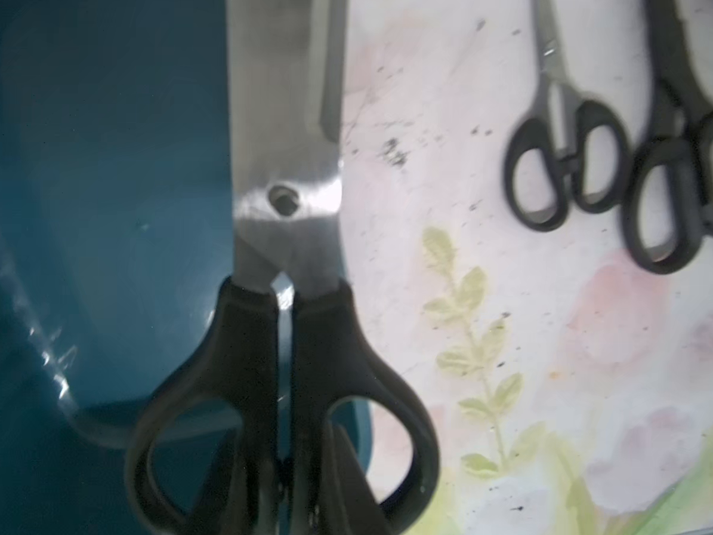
Of the point at (664, 184) and the point at (18, 9), which sits deeper in the scene?
(A) the point at (18, 9) (B) the point at (664, 184)
Answer: (B) the point at (664, 184)
Which of the point at (694, 242) and the point at (235, 449) is at the greater distance from the camera?
(A) the point at (694, 242) (B) the point at (235, 449)
Answer: (A) the point at (694, 242)
What's the camera depth reading for the point at (694, 3)?
(A) 135 mm (B) 196 mm
Answer: (B) 196 mm
Quick one: the point at (710, 307) nearer the lens than the point at (702, 186)?
(A) No (B) Yes
Answer: (A) No
What distance is there between the point at (694, 242) and the point at (702, 186)?
(A) 97 mm (B) 190 mm (C) 50 mm (D) 25 mm
Answer: (D) 25 mm
Kindly provide the distance between the point at (694, 3) and the point at (235, 449).
(A) 947 mm (B) 128 mm (C) 486 mm (D) 250 mm
Answer: (D) 250 mm
